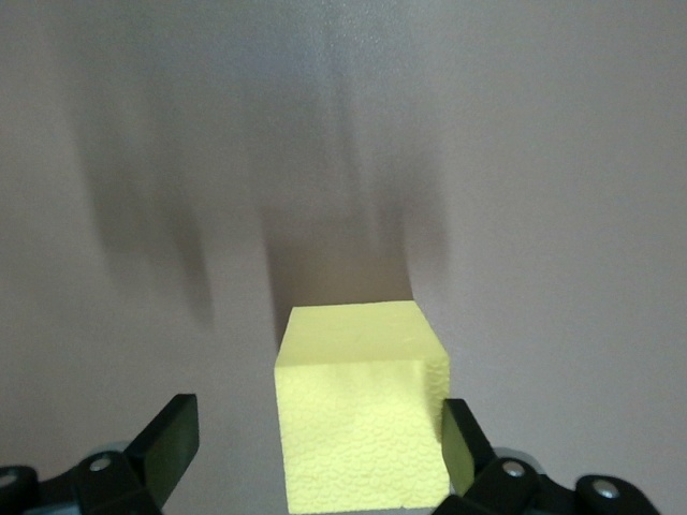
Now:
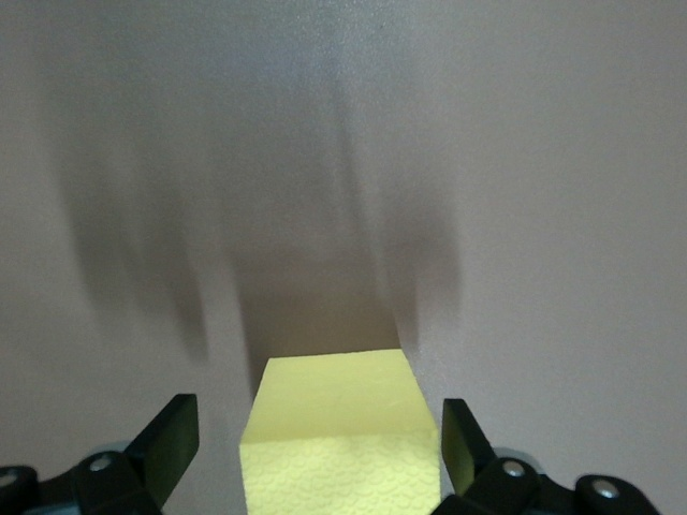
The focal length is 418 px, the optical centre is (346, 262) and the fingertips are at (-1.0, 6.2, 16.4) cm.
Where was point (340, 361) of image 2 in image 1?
[358, 309]
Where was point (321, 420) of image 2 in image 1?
[345, 351]
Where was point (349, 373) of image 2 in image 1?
[366, 318]
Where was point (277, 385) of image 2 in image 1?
[303, 326]
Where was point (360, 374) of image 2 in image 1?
[376, 319]
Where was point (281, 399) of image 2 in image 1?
[309, 335]
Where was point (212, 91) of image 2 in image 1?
[221, 70]
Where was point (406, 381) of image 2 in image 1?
[419, 324]
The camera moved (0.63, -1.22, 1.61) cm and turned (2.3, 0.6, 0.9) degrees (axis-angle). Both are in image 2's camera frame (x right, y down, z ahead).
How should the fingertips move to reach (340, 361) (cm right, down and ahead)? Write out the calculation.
Same point in image 1: (358, 309)
Lens distortion: small
With the camera's turn undone = (358, 309) rotated by (-2.3, -0.6, -0.9) degrees = (355, 326)
Disparity in y = 326 - 361 = -35 px
Pixels from centre = 326 - 262 = 64 px
Depth = (focal length * move down - pixels from centre * move ahead) / disparity = (418 * (-1.22) - 64 * 1.61) / (-35) = (-509.96 - 103.04) / (-35) = -613 / (-35) = 17.5 cm
Right of the camera = (x - centre x) * depth / focal length = (340 - 346) * 17.5 / 418 = -0.3 cm
Down from the camera = (y - centre y) * depth / focal length = (361 - 262) * 17.5 / 418 = 4.1 cm
From the fingertips = (right, down, depth) - fingertips = (-0.3, 4.1, 17.5) - (-1.0, 6.2, 16.4) = (0.7, -2.1, 1.1) cm
Between the fingers? no
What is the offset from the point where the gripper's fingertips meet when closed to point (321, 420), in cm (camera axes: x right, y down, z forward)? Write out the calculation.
Same point in image 1: (345, 351)
Lens distortion: small
With the camera's turn undone = (345, 351) rotated by (-2.3, -0.6, -0.9) degrees = (342, 369)
Disparity in y = 369 - 420 = -51 px
Pixels from centre = 369 - 262 = 107 px
Depth = (focal length * move down - pixels from centre * move ahead) / disparity = (418 * (-1.22) - 107 * 1.61) / (-51) = (-509.96 - 172.27) / (-51) = -682.23 / (-51) = 13.4 cm
Right of the camera = (x - centre x) * depth / focal length = (321 - 346) * 13.4 / 418 = -0.8 cm
Down from the camera = (y - centre y) * depth / focal length = (420 - 262) * 13.4 / 418 = 5.1 cm
From the fingertips = (right, down, depth) - fingertips = (-0.8, 5.1, 13.4) - (-1.0, 6.2, 16.4) = (0.2, -1.1, -3.0) cm
Between the fingers? maybe
